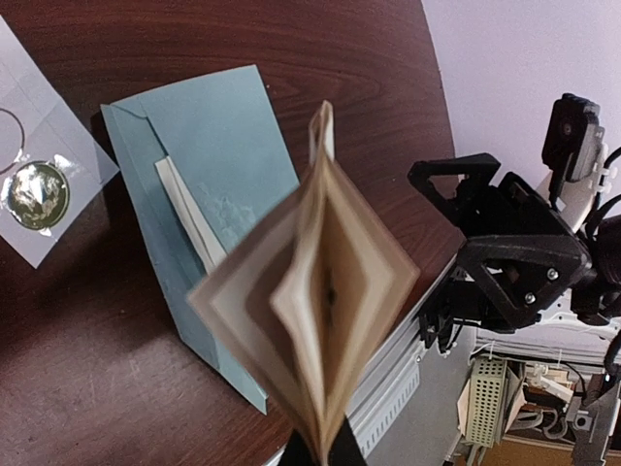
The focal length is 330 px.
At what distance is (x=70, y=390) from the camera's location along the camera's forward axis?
0.123 metres

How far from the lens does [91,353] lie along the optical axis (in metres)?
0.135

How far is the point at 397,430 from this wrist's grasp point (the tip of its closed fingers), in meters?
0.386

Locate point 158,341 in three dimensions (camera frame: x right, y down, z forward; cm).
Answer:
(-9.1, 5.6, 16.5)

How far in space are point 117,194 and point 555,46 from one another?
2.173ft

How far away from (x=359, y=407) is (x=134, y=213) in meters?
0.292

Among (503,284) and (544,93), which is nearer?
(503,284)

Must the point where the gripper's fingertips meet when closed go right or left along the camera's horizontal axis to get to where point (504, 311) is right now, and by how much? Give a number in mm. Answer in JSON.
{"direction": "right", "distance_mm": 113}

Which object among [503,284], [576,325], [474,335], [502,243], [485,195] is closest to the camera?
[502,243]

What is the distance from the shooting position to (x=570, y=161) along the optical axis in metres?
0.163

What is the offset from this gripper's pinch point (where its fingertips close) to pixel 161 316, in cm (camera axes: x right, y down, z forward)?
(-9.0, -1.1, 7.4)

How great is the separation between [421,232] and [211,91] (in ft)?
1.080

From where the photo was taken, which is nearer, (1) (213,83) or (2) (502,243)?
(2) (502,243)

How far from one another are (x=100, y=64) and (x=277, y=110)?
5.19 inches

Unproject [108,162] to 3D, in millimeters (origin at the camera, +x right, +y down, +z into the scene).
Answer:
(-109, -41, 141)

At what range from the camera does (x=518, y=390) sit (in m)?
0.606

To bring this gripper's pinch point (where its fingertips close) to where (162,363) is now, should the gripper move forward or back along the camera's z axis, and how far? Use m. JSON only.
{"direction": "forward", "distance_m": 0.073}

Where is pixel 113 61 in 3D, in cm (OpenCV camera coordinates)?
(-11.3, -9.9, 13.5)

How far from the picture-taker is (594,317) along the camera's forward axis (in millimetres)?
236

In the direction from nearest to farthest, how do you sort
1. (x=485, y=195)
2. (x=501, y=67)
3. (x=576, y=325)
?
1. (x=485, y=195)
2. (x=576, y=325)
3. (x=501, y=67)

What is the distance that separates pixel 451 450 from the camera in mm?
662

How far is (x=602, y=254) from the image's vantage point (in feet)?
0.646

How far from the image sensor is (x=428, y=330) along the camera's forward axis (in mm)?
433

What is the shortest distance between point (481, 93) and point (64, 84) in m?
0.619

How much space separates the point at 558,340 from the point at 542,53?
0.594m

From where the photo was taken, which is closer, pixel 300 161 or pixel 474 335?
pixel 300 161

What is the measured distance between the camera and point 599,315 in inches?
9.05
